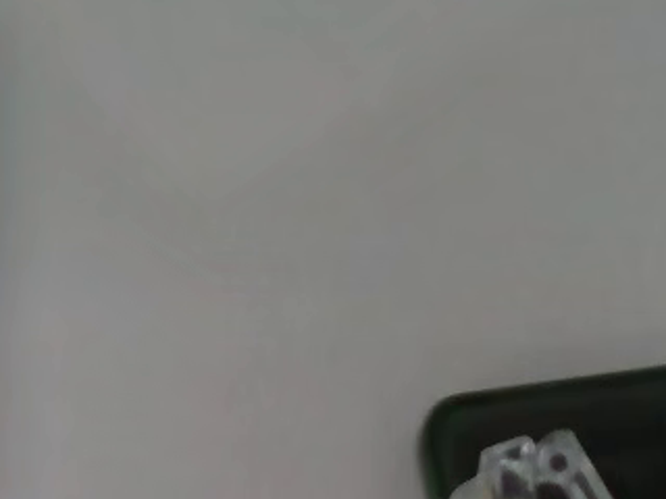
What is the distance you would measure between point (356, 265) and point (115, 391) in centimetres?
6.2

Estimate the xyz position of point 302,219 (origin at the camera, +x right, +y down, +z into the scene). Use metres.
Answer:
(-0.007, -0.007, 0.292)

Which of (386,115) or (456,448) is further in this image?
(386,115)

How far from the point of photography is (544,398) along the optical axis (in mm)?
264

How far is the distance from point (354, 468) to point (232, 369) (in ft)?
0.112

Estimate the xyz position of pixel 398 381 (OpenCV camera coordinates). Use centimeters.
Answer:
(1.4, 2.9, 28.0)

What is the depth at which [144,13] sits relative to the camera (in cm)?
30.8

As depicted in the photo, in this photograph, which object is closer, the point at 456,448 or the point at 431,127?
the point at 456,448

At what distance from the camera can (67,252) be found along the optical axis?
28.5 cm

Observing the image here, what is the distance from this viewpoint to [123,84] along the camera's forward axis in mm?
301

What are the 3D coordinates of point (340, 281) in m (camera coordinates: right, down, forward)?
(0.002, 0.007, 0.287)

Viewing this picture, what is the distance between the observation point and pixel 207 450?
272 millimetres

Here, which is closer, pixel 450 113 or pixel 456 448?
pixel 456 448

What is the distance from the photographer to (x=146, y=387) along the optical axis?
10.87 inches

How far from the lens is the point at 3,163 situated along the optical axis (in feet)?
0.958

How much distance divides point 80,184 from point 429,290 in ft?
0.278

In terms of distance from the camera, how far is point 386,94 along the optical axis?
0.304 m

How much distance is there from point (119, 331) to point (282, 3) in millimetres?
93

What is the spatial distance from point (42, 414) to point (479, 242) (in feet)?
0.347

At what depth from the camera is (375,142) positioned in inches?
11.80

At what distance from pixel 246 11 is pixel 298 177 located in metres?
0.046
